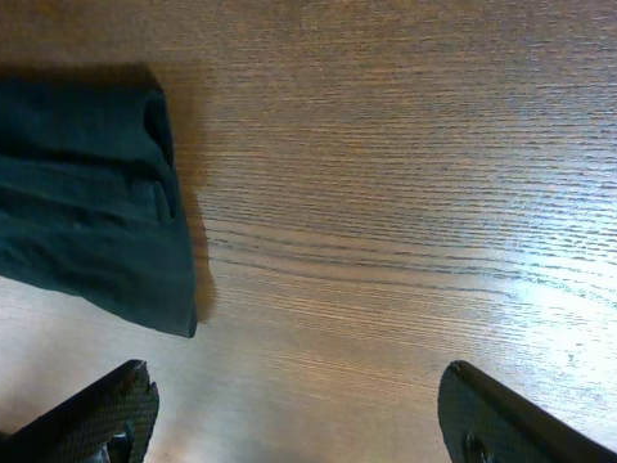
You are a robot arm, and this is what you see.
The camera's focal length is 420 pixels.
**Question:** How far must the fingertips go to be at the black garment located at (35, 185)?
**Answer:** 0.195 m

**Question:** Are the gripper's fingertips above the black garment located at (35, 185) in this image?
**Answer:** no

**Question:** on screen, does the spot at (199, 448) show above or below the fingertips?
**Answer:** below

